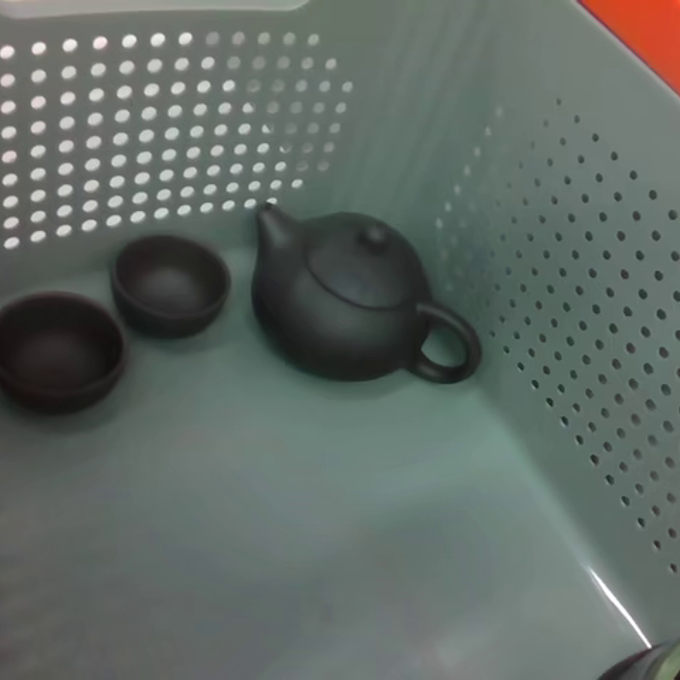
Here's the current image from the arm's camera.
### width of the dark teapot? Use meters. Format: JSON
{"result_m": 0.085}

